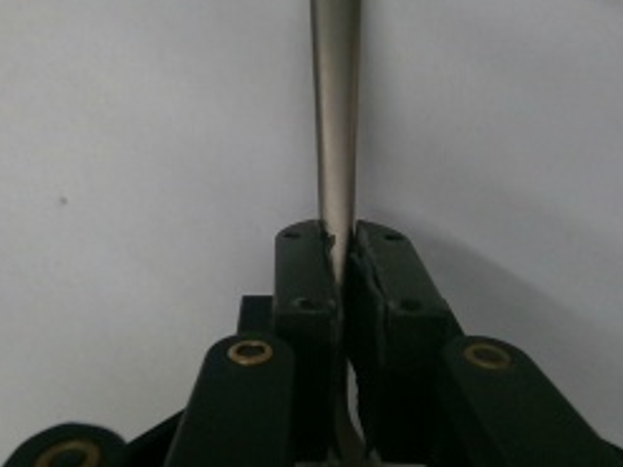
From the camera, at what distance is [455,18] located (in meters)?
0.127

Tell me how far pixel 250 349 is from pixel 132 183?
0.067 m

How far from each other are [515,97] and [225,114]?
66 millimetres

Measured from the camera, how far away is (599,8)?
126 millimetres

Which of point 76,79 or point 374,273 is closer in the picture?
point 374,273

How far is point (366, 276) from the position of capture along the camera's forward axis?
0.088m

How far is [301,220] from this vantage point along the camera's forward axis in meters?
0.116

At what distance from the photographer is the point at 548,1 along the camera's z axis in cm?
12.7

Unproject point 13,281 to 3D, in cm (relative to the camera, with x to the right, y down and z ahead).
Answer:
(-6.9, 1.1, 12.2)

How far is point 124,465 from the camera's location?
0.057 meters

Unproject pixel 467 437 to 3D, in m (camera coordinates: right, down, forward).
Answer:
(0.017, 0.023, 0.062)

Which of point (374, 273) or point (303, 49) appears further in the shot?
point (303, 49)

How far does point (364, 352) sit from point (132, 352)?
0.059m

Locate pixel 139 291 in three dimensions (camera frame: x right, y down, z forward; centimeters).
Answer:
(-3.9, 1.3, 12.1)

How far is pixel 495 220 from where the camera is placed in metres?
0.121

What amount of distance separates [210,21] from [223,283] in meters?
0.062

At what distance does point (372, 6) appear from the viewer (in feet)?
0.417

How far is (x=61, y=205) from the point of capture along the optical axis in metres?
0.124

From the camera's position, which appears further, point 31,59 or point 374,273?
point 31,59

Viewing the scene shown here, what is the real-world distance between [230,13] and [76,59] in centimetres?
3.9
